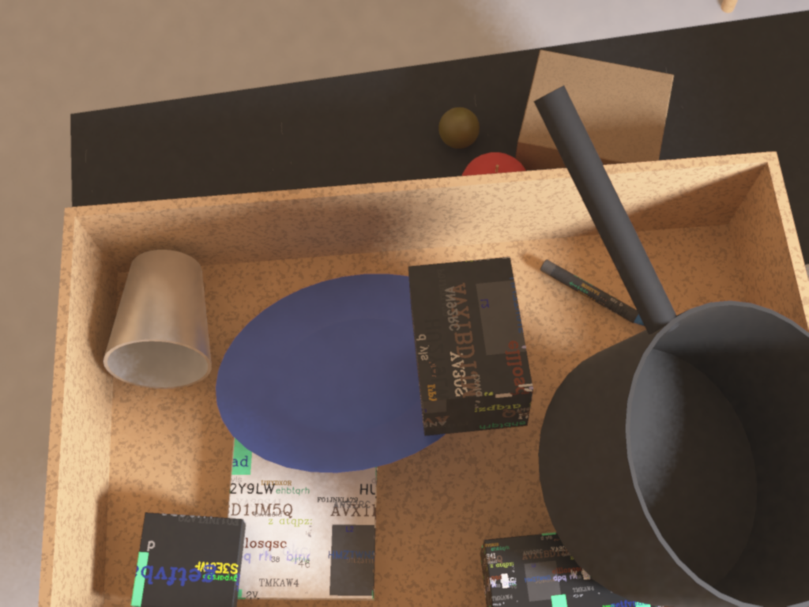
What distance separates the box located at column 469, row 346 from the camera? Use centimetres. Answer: 71
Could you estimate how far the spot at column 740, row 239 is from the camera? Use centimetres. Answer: 88
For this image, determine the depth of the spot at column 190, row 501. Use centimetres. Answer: 83
